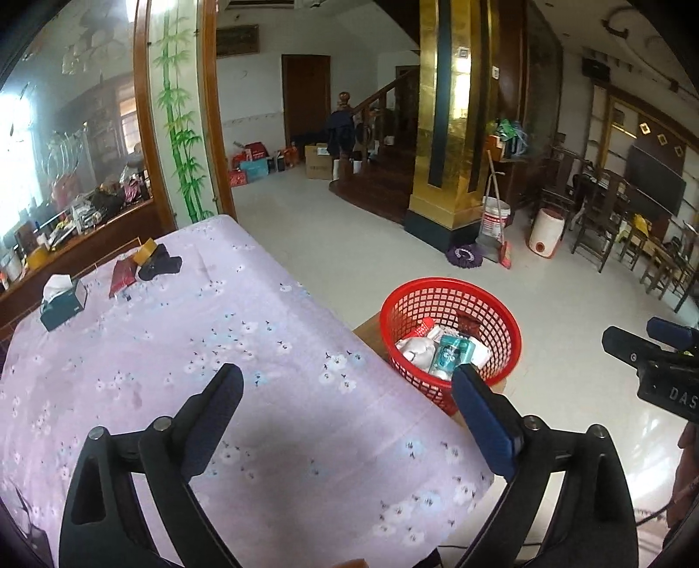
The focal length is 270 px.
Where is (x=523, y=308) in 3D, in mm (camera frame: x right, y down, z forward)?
(1142, 118, 1483)

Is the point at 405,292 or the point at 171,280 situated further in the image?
the point at 171,280

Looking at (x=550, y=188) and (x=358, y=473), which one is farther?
(x=550, y=188)

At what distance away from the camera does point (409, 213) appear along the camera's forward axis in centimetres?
212.1

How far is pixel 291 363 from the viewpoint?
335 millimetres

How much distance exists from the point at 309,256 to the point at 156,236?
124.3 centimetres

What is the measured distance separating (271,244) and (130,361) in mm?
1893

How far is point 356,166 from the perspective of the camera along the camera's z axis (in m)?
3.064

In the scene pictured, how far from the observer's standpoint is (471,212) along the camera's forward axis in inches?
75.49

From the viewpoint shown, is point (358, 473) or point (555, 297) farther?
point (555, 297)

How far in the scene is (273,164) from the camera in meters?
3.937

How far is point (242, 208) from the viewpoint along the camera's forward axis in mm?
2834

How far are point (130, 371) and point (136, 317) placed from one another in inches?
5.33

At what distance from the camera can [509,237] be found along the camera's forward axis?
2.242m

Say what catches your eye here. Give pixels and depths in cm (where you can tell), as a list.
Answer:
- teal packet (450, 352): 36.3 cm
- tape roll (147, 251): 53.1 cm
- table (184, 350): 34.9 cm
- red mesh basket (455, 301)
- dark red packet (122, 272): 49.0 cm
- tissue box (64, 299)

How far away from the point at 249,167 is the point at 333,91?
90.73 inches

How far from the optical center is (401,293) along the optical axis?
0.403 m

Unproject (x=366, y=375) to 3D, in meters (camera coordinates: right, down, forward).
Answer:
(0.022, 0.103, 0.314)
